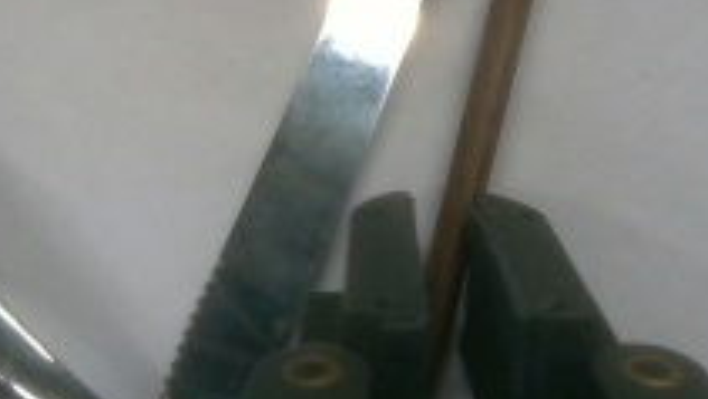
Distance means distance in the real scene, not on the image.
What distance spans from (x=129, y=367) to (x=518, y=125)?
0.235ft

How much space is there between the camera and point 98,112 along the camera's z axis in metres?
0.119

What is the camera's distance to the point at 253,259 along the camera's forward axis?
0.367 ft

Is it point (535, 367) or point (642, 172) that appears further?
point (642, 172)

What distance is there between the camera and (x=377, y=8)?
0.392 ft

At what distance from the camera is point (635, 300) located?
111 mm

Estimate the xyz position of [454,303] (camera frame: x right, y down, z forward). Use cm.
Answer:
(1.4, 1.4, 10.1)

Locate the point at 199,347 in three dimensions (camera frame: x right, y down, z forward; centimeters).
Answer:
(-2.3, 2.2, 10.9)

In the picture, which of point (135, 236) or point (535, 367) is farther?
point (135, 236)

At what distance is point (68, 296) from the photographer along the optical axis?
0.370ft

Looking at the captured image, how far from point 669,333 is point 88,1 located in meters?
0.108

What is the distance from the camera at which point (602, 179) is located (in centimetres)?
11.6

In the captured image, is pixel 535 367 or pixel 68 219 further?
pixel 68 219

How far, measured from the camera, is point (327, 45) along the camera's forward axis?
120 millimetres

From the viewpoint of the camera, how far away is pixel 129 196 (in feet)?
0.381

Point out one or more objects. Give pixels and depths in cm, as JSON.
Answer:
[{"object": "wood-handled knife", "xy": [313, 176], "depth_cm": 11.5}, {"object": "thin brown chopstick", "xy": [504, 35], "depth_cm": 12.0}]

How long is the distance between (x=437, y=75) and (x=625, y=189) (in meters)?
0.035
